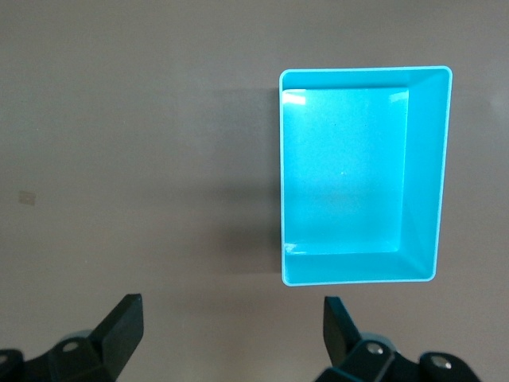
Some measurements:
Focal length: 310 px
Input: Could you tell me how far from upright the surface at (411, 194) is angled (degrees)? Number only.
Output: 4
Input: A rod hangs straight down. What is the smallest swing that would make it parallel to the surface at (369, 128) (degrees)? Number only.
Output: 89
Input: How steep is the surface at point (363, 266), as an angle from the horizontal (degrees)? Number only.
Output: 87
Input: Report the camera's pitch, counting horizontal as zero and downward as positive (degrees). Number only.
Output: 81
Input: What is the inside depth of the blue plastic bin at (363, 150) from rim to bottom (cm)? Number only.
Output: 10
